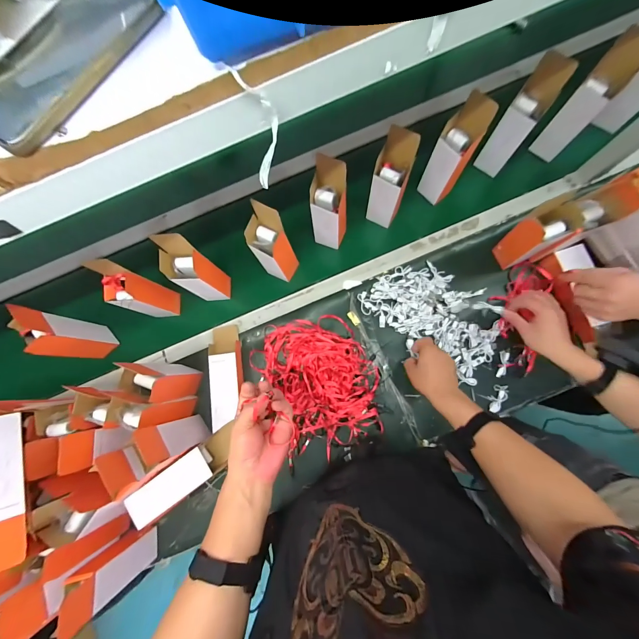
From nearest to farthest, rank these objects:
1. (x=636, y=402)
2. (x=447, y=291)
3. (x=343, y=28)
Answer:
(x=343, y=28) < (x=636, y=402) < (x=447, y=291)

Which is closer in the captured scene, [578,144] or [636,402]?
[636,402]

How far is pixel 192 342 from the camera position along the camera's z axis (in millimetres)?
753

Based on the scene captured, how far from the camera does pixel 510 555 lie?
0.297 meters

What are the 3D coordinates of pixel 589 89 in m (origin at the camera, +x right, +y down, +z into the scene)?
(0.553, -0.470, 0.614)

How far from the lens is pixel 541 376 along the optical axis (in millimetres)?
671

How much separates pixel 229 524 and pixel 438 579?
0.241 meters

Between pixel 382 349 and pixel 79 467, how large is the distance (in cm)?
62.3

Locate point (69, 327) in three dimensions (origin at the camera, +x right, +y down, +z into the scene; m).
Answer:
(-0.544, 0.018, 0.652)

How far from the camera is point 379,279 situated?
0.738 meters

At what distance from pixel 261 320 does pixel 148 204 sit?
0.644 metres

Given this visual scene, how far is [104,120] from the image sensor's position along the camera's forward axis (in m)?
0.230

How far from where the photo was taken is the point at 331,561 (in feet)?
0.964

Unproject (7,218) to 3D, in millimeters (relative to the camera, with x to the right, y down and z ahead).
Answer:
(-260, -84, 249)

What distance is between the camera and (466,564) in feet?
0.898

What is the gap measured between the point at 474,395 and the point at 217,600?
0.602 metres

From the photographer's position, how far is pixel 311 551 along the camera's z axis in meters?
0.325

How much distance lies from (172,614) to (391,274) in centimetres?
69.2

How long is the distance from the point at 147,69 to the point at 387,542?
0.474 metres

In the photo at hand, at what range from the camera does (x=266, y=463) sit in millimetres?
402

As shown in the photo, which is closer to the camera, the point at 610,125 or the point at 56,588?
the point at 56,588

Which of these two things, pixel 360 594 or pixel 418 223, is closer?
pixel 360 594

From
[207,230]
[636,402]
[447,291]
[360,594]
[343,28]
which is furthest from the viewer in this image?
[207,230]
